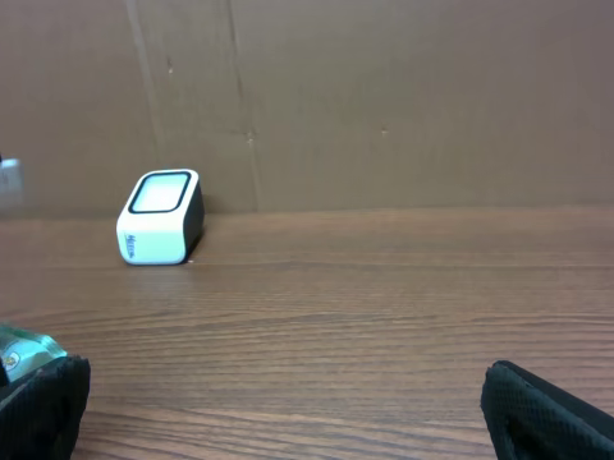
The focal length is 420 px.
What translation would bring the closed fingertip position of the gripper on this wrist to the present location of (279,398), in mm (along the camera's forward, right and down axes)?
(225, -17, 95)

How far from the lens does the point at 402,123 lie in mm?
566

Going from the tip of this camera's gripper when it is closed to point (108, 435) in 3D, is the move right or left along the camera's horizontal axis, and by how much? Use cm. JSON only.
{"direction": "left", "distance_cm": 14.2}

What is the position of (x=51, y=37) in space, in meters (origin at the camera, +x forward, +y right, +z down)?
(0.576, -0.369, -0.278)

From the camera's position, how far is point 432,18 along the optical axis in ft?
1.669

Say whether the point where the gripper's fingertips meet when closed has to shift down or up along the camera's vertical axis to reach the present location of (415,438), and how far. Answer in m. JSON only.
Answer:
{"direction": "down", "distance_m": 0.106}

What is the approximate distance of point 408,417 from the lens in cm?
29.6

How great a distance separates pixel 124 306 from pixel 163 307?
46 mm

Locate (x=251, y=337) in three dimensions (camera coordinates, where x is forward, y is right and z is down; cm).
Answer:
(38.5, -5.2, 10.1)

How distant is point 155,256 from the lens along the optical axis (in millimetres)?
512

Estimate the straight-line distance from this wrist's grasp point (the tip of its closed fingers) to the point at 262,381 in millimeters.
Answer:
258

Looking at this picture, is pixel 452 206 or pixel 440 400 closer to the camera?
pixel 440 400

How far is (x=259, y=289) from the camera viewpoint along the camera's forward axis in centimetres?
45.4

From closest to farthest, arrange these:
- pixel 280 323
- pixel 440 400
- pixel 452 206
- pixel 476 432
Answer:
pixel 476 432, pixel 440 400, pixel 280 323, pixel 452 206

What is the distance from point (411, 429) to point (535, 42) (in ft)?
1.541

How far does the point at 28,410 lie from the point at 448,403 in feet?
0.962

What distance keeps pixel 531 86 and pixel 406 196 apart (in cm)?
20.6

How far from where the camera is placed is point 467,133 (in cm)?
56.1

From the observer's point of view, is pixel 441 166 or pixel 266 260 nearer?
pixel 266 260

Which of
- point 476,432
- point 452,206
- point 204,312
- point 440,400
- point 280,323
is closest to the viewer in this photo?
point 476,432

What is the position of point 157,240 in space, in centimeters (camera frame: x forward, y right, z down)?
(50.3, -18.4, 1.3)

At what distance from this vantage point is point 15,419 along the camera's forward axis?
70 millimetres

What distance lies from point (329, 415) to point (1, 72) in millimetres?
686

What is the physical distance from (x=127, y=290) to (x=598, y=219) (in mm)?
590

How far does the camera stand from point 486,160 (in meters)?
0.573

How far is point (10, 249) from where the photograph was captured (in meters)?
0.599

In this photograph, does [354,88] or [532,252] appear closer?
[532,252]
